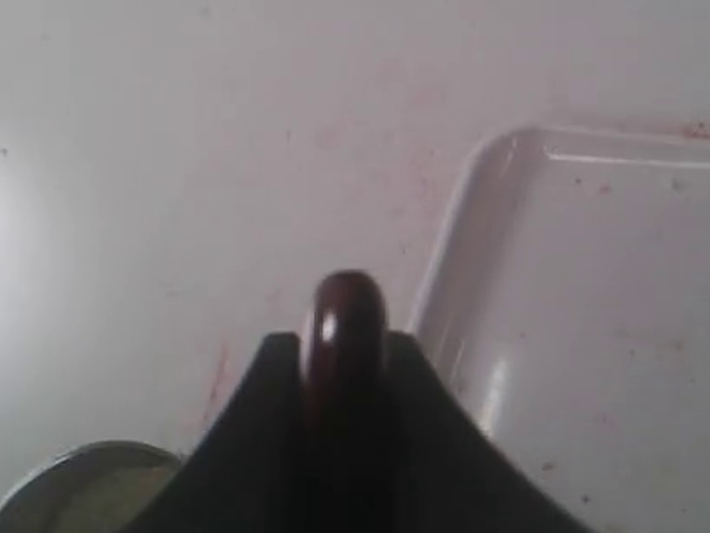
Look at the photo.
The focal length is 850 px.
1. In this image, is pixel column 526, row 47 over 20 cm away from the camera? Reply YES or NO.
YES.
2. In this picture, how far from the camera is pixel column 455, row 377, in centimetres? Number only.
33.4
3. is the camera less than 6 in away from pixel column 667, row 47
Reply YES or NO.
NO.
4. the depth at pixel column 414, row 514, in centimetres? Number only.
7.8
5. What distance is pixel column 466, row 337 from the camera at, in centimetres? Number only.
33.9
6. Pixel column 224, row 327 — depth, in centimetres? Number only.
39.4
